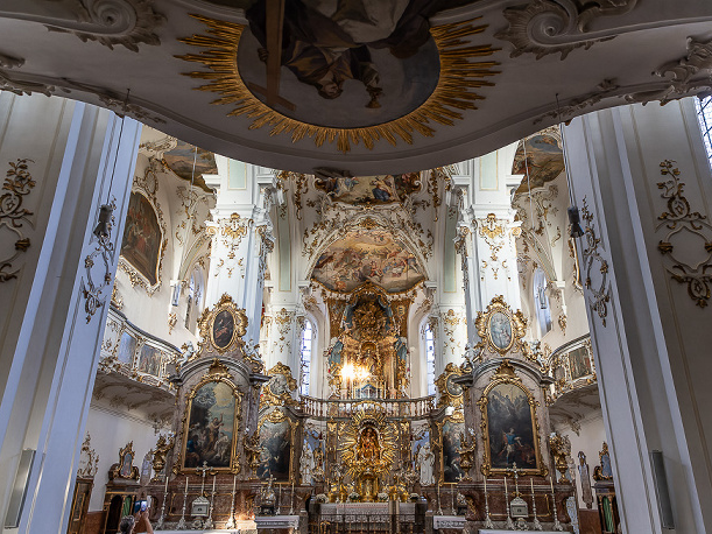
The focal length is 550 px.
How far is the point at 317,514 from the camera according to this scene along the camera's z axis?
1815 centimetres

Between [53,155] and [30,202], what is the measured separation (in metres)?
0.56

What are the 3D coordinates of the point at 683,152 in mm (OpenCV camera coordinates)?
(3482, -1220, 5825)

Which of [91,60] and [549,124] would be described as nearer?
[91,60]

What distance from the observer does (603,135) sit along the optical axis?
6141 millimetres

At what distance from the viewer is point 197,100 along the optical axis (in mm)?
5415

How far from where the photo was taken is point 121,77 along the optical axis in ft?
16.3

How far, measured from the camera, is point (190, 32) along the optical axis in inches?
176

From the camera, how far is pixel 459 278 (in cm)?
2080

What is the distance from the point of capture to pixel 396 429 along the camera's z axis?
71.3 ft

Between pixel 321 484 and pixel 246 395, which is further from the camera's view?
pixel 321 484

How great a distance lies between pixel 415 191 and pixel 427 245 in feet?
7.40

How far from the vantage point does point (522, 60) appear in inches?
186

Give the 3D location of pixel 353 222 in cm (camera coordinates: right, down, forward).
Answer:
(-9, -178, 2196)

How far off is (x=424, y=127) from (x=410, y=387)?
21165 millimetres

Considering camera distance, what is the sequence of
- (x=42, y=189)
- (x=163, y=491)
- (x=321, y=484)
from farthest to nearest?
(x=321, y=484)
(x=163, y=491)
(x=42, y=189)

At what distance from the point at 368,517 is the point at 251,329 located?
755cm

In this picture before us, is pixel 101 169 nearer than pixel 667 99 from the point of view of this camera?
No

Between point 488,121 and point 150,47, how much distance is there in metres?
3.26

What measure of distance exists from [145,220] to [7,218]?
1226 centimetres

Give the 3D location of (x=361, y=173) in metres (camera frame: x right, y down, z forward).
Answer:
(0.07, -1.14, 6.74)

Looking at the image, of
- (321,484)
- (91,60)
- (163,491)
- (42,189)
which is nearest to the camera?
(91,60)

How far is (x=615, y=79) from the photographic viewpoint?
4930 millimetres
